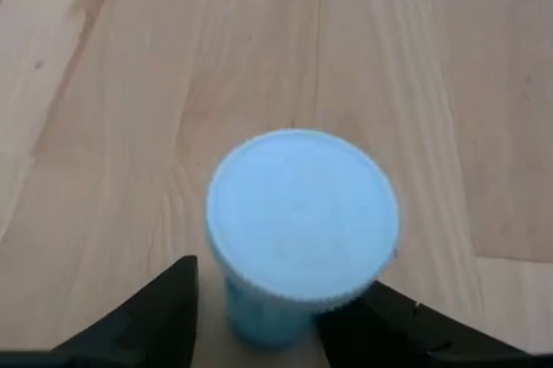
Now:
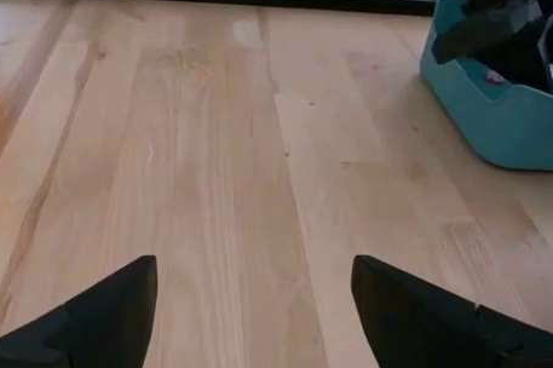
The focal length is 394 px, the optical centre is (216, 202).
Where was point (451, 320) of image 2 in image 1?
on the gripper
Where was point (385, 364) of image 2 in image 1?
on the gripper
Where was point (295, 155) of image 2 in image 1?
out of view
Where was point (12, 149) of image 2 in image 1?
out of view
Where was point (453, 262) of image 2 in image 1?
out of view
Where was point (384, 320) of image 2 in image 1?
on the gripper
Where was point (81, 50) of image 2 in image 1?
out of view
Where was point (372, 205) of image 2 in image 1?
out of view
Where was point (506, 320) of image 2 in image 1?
on the gripper
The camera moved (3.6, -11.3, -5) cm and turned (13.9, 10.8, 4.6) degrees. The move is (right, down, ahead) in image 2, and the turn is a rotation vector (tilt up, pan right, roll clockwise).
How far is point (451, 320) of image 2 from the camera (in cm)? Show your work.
In image 1: it moves with the camera, so can't triangulate
Depth ≈ 6.8 cm
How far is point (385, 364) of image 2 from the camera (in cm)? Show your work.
In image 1: it moves with the camera, so can't triangulate
Depth ≈ 8.9 cm
